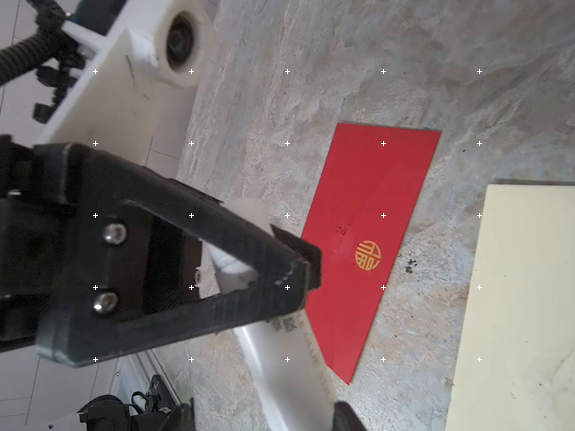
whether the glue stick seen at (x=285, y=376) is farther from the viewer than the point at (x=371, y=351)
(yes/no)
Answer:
No.
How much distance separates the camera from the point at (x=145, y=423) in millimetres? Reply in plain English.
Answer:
465 mm, roughly.
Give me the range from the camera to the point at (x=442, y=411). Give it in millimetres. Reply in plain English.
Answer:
About 248 mm.
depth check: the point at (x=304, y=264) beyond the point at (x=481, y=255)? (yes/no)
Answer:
No.
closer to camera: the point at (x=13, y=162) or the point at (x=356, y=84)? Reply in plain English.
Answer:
The point at (x=13, y=162).
